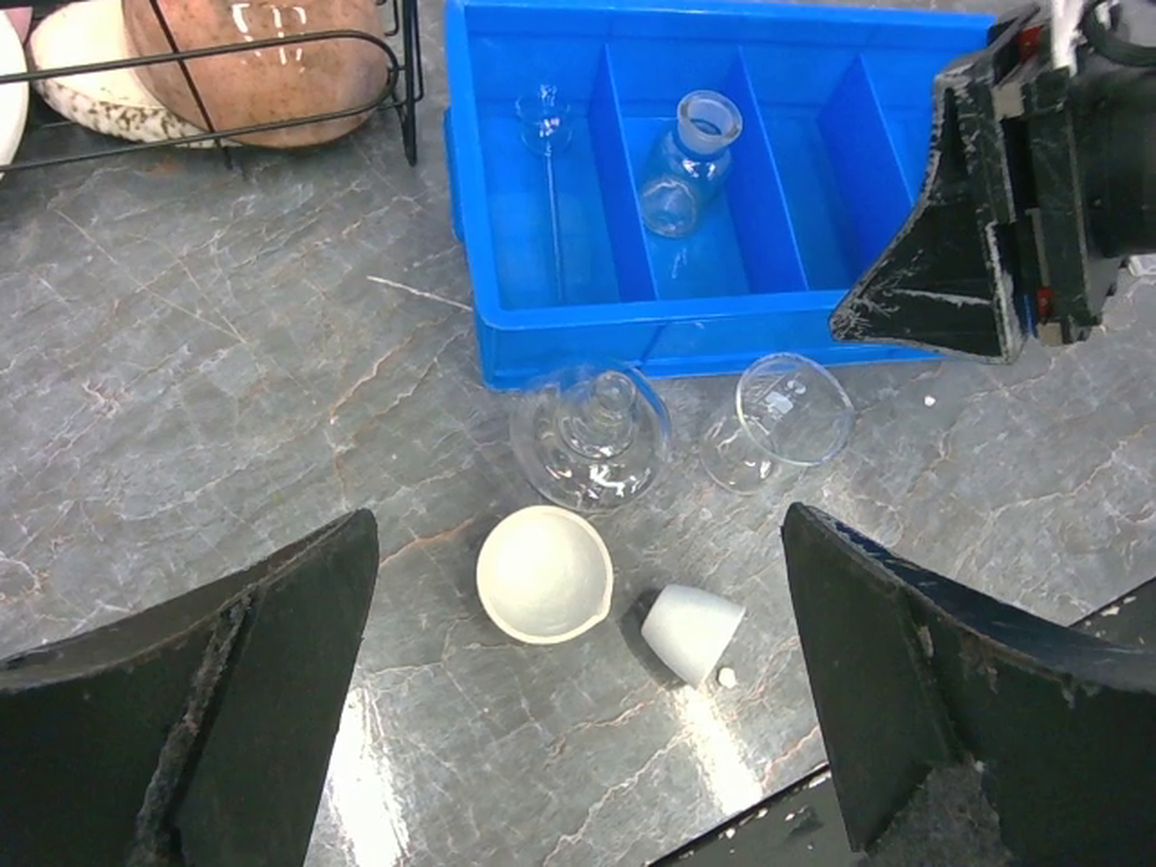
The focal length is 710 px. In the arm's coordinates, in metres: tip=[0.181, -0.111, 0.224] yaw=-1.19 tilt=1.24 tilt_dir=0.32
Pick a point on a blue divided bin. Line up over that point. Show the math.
Blue divided bin: pixel (828, 82)
Spot straight below the gripper: (514, 622)
Gap right in the image ≈ 0.183 m
Gap up in the image ≈ 0.331 m
Image right, in the arm's axes = (cos(yaw), sin(yaw)) = (cos(-1.19), sin(-1.19)) = (0.372, -0.928)
Image up, in the arm's axes = (-sin(yaw), cos(yaw)) = (0.928, 0.372)
Move = gap right * image right + gap up * image up = 0.183 * (0.372, -0.928) + 0.331 * (0.928, 0.372) = (0.375, -0.047) m
Target = tip + move = (0.181, -0.111) + (0.375, -0.047) = (0.556, -0.158) m
Length of the move = sqrt(0.375^2 + (-0.047)^2) = 0.378 m
Lined up before moving (within 0.02 m)? 0.378 >= 0.02, so no
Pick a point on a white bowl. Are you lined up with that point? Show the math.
White bowl: pixel (544, 560)
Spot straight below the gripper: (514, 622)
Gap right in the image ≈ 0.014 m
Gap up in the image ≈ 0.030 m
Image right, in the arm's axes = (cos(yaw), sin(yaw)) = (cos(-1.19), sin(-1.19)) = (0.372, -0.928)
Image up, in the arm's axes = (-sin(yaw), cos(yaw)) = (0.928, 0.372)
Move = gap right * image right + gap up * image up = 0.014 * (0.372, -0.928) + 0.030 * (0.928, 0.372) = (0.033, -0.002) m
Target = tip + move = (0.181, -0.111) + (0.033, -0.002) = (0.214, -0.113) m
Length of the move = sqrt(0.033^2 + (-0.002)^2) = 0.033 m
Lined up (within 0.02 m)? 0.033 >= 0.02, so no
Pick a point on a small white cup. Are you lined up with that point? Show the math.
Small white cup: pixel (689, 627)
Spot straight below the gripper: (514, 622)
Gap right in the image ≈ 0.080 m
Gap up in the image ≈ -0.003 m
Image right, in the arm's axes = (cos(yaw), sin(yaw)) = (cos(-1.19), sin(-1.19)) = (0.372, -0.928)
Image up, in the arm's axes = (-sin(yaw), cos(yaw)) = (0.928, 0.372)
Move = gap right * image right + gap up * image up = 0.080 * (0.372, -0.928) + (-0.003) * (0.928, 0.372) = (0.027, -0.075) m
Target = tip + move = (0.181, -0.111) + (0.027, -0.075) = (0.208, -0.186) m
Length of the move = sqrt(0.027^2 + (-0.075)^2) = 0.080 m
Lined up (within 0.02 m)? 0.080 >= 0.02, so no
